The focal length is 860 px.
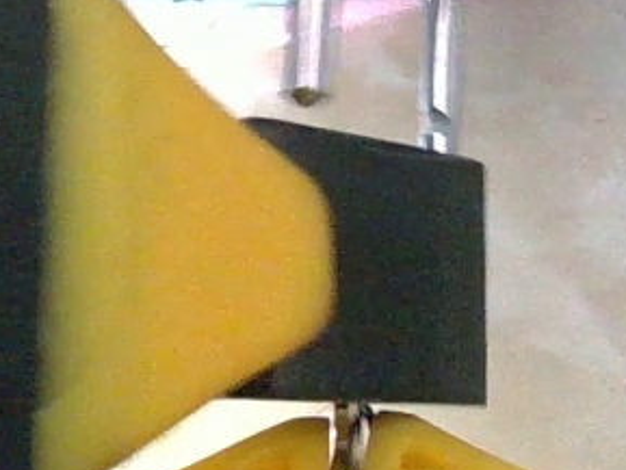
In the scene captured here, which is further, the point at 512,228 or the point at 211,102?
the point at 512,228

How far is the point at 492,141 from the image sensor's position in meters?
0.132

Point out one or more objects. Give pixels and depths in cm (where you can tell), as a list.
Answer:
- key [347, 451]: 8.5 cm
- padlock [395, 267]: 8.9 cm
- silvery shackle [434, 50]

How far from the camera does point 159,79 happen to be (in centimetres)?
6.0

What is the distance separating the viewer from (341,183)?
8.7 cm

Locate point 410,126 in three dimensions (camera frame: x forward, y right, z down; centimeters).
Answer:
(13.6, 1.6, -1.7)

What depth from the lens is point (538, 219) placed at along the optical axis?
0.129 meters

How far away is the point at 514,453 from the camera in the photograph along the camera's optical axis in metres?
0.124

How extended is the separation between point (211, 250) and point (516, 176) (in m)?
0.076

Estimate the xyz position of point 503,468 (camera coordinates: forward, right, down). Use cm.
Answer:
(8.0, 1.7, 2.1)

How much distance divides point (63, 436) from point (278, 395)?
0.034m

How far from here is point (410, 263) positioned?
0.090m

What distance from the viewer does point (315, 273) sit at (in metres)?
0.084

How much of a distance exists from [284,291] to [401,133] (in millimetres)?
63

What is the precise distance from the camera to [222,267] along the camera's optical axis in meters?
0.068

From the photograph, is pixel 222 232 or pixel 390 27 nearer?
pixel 222 232

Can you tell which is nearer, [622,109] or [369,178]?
[369,178]
